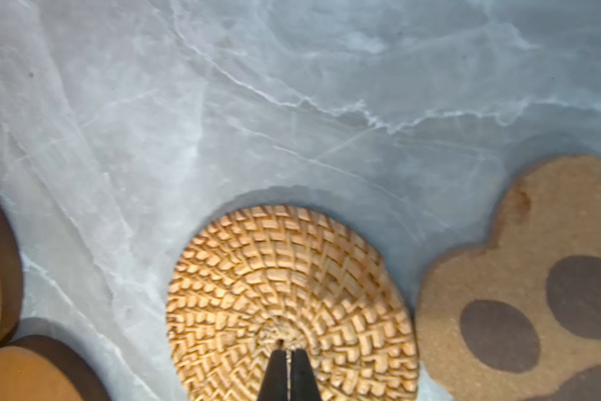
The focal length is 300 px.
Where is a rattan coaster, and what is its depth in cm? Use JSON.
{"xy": [293, 296], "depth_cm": 11.7}
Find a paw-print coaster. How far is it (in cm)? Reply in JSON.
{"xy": [571, 305], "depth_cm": 8.9}
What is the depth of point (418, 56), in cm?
10.2
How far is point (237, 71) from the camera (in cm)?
12.2
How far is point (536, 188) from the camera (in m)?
0.090
